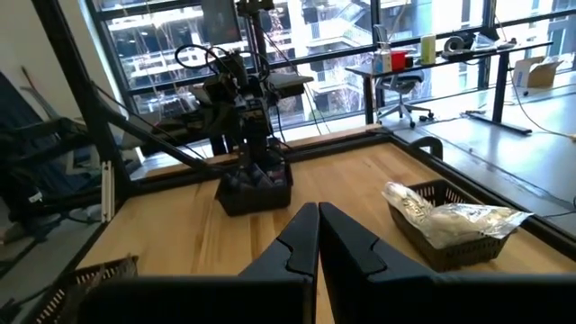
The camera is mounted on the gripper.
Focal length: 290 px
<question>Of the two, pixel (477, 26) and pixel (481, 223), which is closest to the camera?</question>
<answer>pixel (481, 223)</answer>
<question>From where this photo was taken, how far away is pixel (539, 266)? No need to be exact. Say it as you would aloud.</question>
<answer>fourteen inches</answer>
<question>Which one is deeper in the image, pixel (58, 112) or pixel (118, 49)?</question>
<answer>pixel (118, 49)</answer>
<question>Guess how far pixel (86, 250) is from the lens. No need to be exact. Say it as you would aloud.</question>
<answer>twenty-two inches</answer>
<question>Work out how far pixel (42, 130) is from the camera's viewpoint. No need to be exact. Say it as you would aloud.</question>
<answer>thirty-one inches</answer>
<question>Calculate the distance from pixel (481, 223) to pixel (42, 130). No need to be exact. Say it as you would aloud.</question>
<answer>forty inches</answer>
